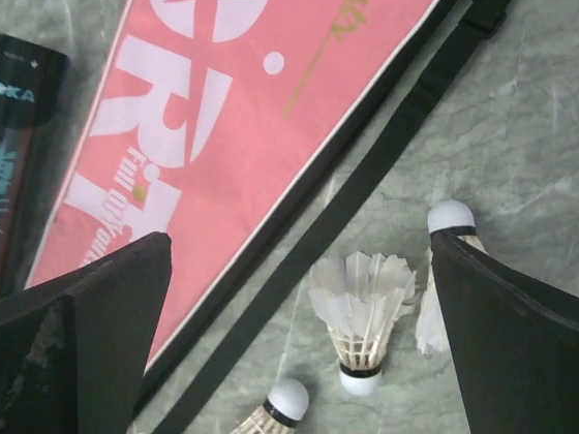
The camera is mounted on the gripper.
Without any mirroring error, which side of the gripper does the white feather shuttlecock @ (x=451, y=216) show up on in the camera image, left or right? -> right
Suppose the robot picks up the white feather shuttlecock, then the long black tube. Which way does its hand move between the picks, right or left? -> left
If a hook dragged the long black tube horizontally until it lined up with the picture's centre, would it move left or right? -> right
